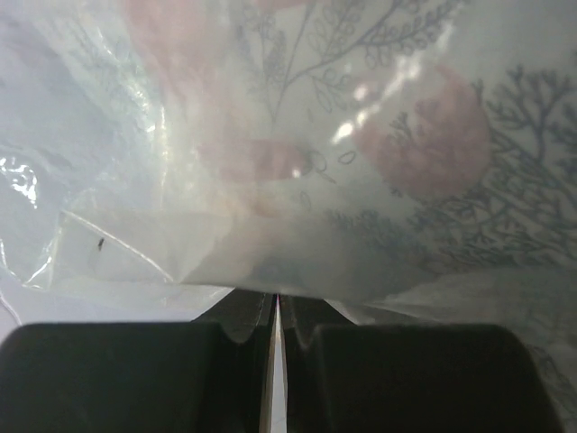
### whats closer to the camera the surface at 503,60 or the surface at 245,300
the surface at 503,60

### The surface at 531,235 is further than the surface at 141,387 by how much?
about 2.4 centimetres

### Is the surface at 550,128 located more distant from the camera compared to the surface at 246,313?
no

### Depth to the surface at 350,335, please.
about 3.3 centimetres

